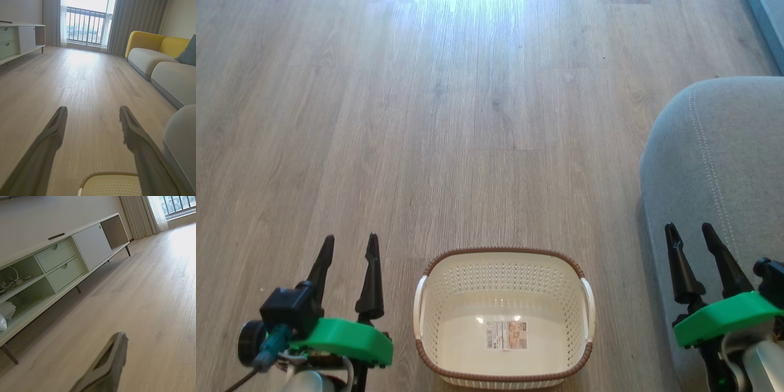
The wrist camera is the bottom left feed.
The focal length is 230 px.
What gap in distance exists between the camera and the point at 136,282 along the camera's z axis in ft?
6.045

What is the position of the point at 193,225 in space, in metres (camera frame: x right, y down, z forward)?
(1.288, -0.962, 2.980)

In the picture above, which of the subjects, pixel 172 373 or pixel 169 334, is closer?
pixel 172 373

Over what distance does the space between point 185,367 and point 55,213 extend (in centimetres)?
202.6

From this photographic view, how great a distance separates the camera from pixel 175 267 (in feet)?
5.792

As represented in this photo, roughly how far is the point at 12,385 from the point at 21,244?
3.733 feet

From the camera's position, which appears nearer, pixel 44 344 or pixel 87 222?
pixel 44 344

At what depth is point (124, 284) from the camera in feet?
6.303

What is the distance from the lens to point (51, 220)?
7.625ft

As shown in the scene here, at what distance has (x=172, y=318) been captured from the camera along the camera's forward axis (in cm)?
110.2

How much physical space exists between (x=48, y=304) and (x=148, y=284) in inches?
27.32

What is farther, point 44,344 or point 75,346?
point 44,344

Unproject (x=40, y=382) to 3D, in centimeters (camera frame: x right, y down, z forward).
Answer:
(-25.2, 41.2, 115.7)

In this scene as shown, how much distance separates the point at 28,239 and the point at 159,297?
122.6cm

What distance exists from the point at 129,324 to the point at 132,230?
2711 millimetres

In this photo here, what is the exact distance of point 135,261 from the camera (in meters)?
2.436

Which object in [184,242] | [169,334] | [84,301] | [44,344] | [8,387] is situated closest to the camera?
[169,334]

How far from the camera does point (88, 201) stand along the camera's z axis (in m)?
2.866

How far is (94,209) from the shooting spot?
2949mm

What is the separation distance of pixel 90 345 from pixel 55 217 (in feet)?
5.036

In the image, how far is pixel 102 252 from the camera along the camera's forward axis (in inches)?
88.20

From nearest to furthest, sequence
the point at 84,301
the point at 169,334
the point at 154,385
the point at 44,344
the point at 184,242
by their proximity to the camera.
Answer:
the point at 154,385 → the point at 169,334 → the point at 44,344 → the point at 84,301 → the point at 184,242

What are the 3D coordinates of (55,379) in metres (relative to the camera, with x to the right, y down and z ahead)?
(-0.186, 0.390, 1.126)
